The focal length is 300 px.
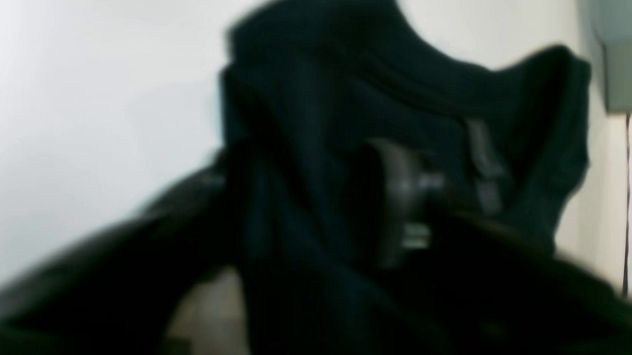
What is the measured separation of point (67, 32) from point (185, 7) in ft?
0.12

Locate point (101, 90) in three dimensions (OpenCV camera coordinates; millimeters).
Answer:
(-63, -26, 87)

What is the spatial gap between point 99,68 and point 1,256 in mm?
56

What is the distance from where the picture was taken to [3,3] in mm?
78

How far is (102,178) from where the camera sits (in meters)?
0.09

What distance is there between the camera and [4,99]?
76 millimetres

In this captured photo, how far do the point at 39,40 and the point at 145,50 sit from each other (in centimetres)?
2.6

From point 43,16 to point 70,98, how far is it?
24mm

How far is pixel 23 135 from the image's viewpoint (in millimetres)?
78

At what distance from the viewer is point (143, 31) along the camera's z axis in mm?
93

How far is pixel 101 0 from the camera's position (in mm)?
87

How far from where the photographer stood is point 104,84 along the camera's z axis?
8.8 centimetres

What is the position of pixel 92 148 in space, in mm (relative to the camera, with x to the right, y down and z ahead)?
(-64, -8, 86)

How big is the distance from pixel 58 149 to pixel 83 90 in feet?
0.06

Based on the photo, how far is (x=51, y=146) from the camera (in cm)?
8.1

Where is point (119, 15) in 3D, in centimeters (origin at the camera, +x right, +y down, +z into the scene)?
(-5.9, -4.9, 9.0)

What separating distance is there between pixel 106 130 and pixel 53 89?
16 mm

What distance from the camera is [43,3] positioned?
82mm
